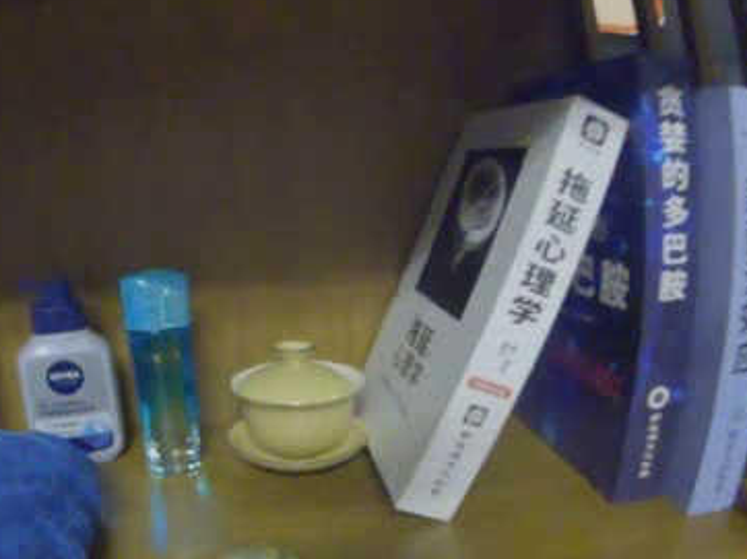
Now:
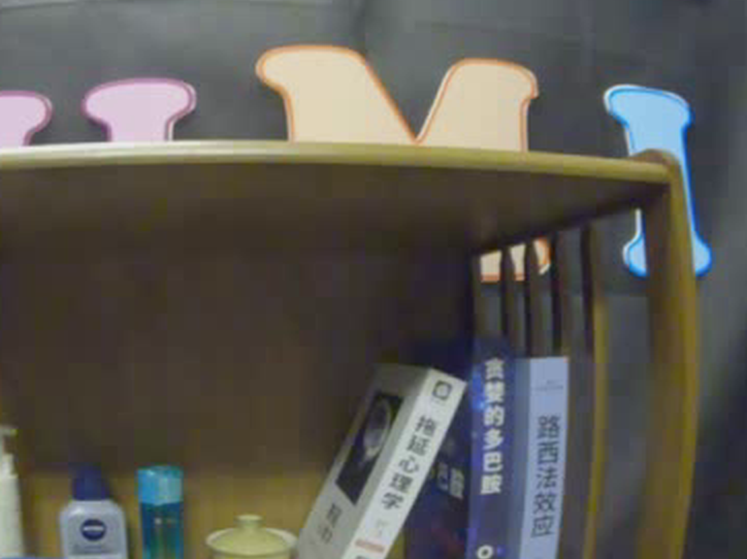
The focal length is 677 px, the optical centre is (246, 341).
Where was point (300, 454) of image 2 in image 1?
[361, 251]
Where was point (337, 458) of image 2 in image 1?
[415, 254]
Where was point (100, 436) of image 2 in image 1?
[74, 248]
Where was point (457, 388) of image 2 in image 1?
[616, 129]
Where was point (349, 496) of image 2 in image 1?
[446, 306]
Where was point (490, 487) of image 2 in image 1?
[670, 291]
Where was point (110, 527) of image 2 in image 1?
[89, 371]
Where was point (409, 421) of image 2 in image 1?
[546, 180]
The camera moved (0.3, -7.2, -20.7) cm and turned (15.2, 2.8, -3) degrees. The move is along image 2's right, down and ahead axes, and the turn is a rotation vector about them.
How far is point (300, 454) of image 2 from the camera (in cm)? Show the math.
Match in image 1: (361, 251)
Lens distortion: too large to triangulate
Estimated depth ≈ 68.6 cm
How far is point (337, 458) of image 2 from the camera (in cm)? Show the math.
Match in image 1: (415, 254)
Lens distortion: too large to triangulate
Estimated depth ≈ 65.7 cm
